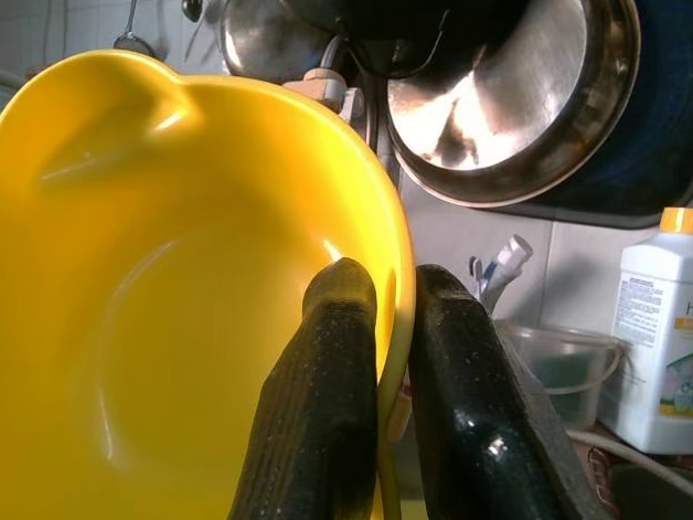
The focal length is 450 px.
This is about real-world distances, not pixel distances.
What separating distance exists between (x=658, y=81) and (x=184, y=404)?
50.2 centimetres

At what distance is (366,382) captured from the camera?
6.1cm

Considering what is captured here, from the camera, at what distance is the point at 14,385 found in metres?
0.14

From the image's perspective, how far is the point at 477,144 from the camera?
1.536ft

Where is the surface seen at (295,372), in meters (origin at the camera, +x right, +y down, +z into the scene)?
(-0.007, 0.016, 0.063)

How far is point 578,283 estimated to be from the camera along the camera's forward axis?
1.682 feet

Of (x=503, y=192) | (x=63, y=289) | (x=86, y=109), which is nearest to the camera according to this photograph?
(x=86, y=109)

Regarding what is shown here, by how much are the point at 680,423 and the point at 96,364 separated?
1.568ft

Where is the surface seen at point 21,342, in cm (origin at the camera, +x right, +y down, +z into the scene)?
(-10.5, 2.7, 14.2)

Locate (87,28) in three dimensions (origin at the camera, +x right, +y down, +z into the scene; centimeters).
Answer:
(-44.8, -40.1, 76.0)

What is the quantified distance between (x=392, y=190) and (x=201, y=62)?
68.6cm

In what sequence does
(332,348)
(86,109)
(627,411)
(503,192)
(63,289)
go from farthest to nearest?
1. (503,192)
2. (627,411)
3. (63,289)
4. (86,109)
5. (332,348)

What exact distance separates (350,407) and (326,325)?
0.01 metres

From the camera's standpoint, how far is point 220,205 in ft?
0.49

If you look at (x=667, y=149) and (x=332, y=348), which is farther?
(x=667, y=149)

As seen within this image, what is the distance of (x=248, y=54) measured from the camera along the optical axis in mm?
510

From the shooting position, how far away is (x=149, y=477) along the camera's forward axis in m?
0.14

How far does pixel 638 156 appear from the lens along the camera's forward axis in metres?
0.44

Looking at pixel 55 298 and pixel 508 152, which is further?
pixel 508 152

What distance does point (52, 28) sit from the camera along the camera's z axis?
786 millimetres

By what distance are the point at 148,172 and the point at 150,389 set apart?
0.07m

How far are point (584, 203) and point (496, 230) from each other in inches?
4.09

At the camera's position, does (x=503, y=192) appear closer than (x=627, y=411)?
No
